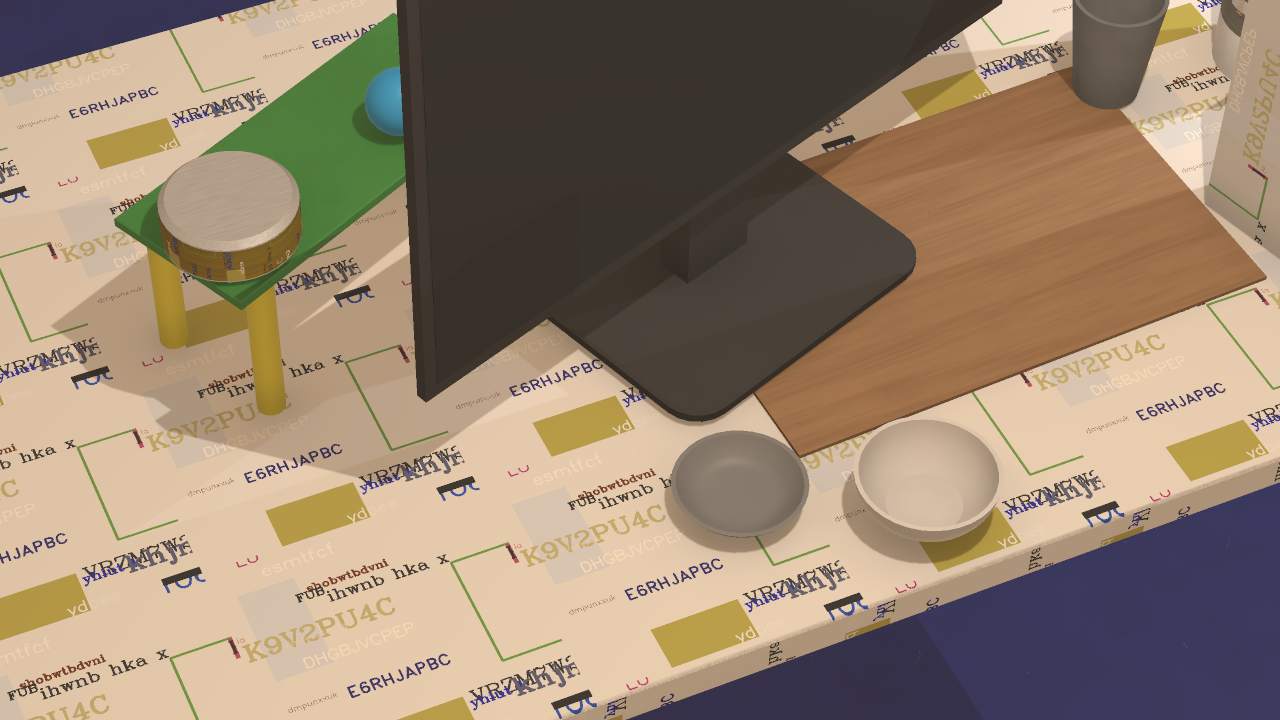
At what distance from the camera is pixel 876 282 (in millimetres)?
2027

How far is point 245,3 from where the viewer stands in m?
3.263

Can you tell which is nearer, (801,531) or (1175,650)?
(801,531)

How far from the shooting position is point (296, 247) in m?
1.880

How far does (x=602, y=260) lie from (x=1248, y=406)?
42.5cm

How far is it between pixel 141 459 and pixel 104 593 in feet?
0.347

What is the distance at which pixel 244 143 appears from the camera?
6.389 feet

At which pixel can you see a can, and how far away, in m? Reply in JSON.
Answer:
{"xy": [230, 216], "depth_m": 1.855}

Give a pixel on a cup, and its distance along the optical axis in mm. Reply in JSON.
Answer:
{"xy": [1113, 48], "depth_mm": 2105}

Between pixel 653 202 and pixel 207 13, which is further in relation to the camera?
pixel 207 13

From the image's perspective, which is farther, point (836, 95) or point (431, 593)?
point (836, 95)

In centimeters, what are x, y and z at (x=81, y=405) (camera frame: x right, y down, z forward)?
(-35.2, 2.9, 196.1)

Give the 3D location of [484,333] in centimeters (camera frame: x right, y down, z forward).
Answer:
(-9.3, -1.6, 185.6)

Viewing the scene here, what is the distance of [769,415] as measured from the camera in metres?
1.964

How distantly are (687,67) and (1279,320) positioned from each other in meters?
0.451

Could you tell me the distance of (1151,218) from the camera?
2.086 metres

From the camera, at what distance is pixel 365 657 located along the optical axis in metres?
1.833

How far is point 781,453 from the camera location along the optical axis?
1.926 m

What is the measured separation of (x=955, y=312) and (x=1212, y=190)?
0.206m
